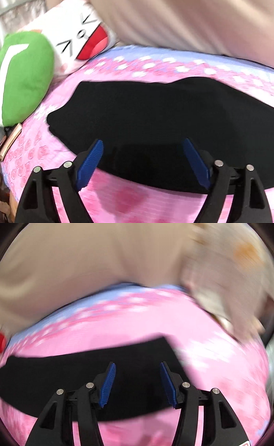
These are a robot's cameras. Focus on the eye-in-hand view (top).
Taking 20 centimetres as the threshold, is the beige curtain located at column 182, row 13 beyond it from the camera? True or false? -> true
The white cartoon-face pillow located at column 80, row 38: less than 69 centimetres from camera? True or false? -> true
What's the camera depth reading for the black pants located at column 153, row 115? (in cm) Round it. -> 20 centimetres
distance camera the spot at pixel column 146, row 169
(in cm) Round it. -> 15 centimetres
